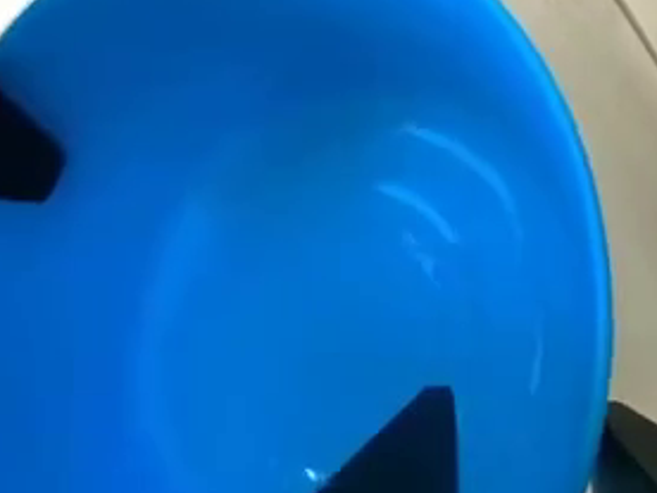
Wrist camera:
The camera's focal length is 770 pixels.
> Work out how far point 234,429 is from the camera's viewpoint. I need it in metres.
0.151
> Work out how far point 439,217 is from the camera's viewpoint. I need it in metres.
0.141
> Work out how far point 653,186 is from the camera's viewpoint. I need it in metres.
0.254
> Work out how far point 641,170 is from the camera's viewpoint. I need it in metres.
0.255
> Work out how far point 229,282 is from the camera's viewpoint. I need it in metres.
0.158
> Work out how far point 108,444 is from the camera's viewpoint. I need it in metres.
0.149
